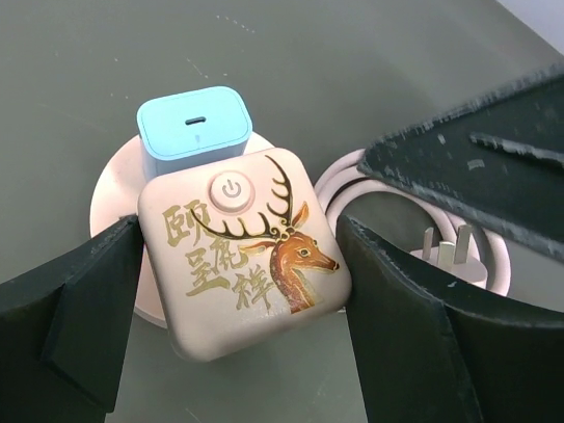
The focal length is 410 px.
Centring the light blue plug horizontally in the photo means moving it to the right.
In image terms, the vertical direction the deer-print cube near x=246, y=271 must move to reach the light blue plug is up.
